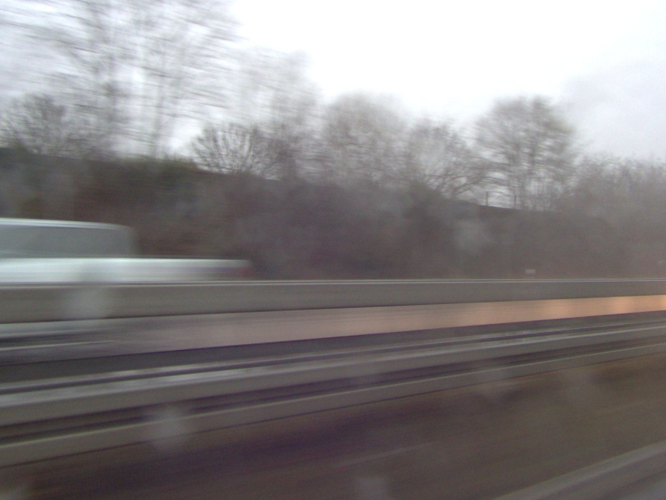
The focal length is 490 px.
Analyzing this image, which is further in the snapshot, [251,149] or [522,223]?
[522,223]

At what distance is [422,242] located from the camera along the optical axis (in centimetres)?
2782

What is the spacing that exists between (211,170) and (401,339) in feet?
71.7

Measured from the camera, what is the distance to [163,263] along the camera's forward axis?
648 centimetres

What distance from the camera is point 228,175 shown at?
21447 mm

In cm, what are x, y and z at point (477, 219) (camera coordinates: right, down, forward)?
(942, -191, 3232)

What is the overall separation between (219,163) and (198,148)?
2947 mm

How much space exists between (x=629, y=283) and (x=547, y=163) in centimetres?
2870

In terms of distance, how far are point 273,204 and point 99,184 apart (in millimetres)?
7731

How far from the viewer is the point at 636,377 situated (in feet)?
19.0

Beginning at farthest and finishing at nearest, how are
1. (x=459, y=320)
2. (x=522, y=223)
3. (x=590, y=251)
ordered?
(x=590, y=251) → (x=522, y=223) → (x=459, y=320)

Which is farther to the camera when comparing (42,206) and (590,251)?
(590,251)

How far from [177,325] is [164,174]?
21.9 metres

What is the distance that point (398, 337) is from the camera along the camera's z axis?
4.50 meters

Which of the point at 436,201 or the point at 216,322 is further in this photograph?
the point at 436,201

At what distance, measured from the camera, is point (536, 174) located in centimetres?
3734

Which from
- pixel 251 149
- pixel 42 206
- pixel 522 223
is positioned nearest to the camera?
pixel 42 206

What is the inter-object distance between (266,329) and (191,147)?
22.2 m

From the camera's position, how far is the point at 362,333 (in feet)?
14.8

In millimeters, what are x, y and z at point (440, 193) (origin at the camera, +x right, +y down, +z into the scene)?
(6101, -3063, 28098)

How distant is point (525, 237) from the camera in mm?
32145

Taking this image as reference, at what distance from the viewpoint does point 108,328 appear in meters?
2.71

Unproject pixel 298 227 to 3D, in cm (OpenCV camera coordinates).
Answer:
(-170, -103, 2372)
